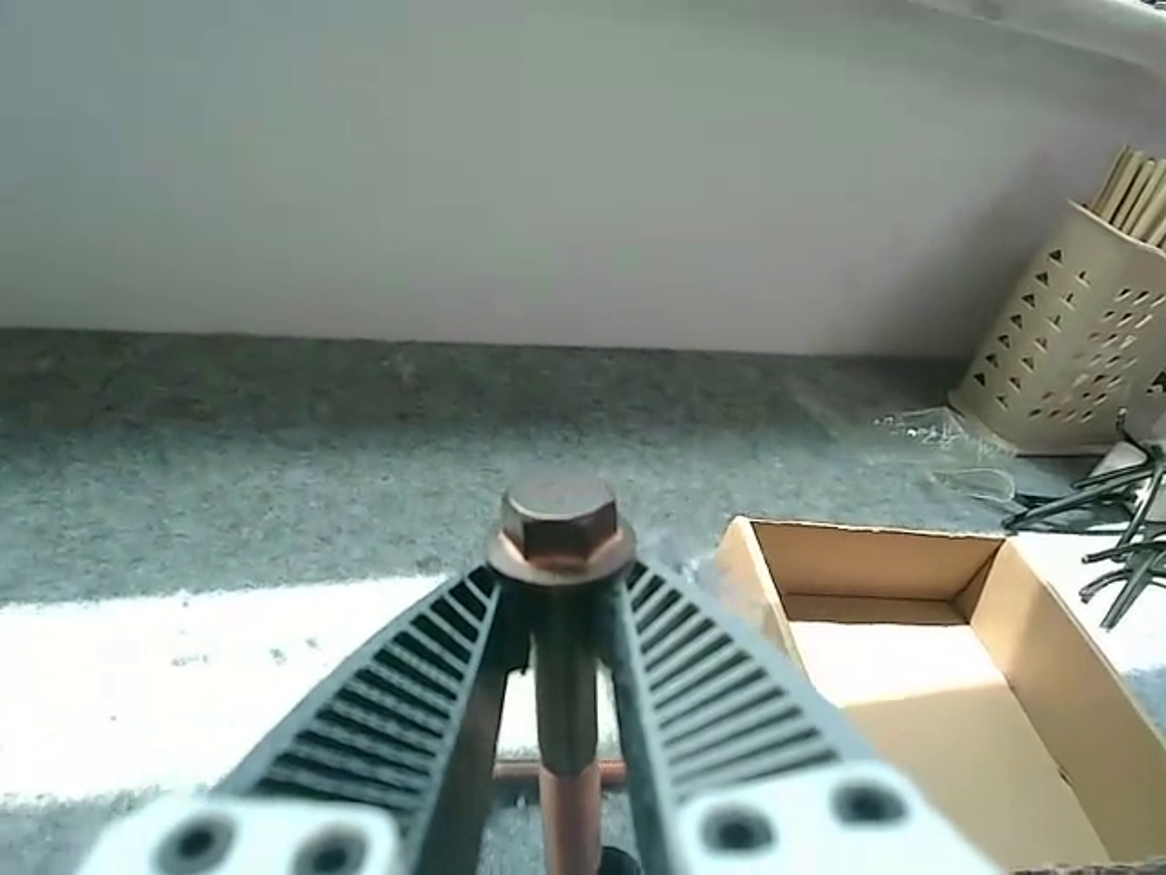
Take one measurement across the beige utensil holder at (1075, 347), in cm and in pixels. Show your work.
Actual size ~ 15.6 cm
Opposite edges: (1026, 453), (1151, 247)
Size in the image = sqrt((1151 - 1026)**2 + (453 - 247)**2) = 241 px
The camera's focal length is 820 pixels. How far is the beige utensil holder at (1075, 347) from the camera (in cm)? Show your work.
Depth = focal length * actual size / size in the image = 820 * 15.6 / 241 = 53.1 cm
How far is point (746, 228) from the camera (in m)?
0.517
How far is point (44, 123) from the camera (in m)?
0.364
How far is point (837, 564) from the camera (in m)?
0.392
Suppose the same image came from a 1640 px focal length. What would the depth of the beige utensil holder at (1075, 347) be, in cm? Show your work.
Depth = focal length * actual size / size in the image = 1640 * 15.6 / 241 = 106.2 cm
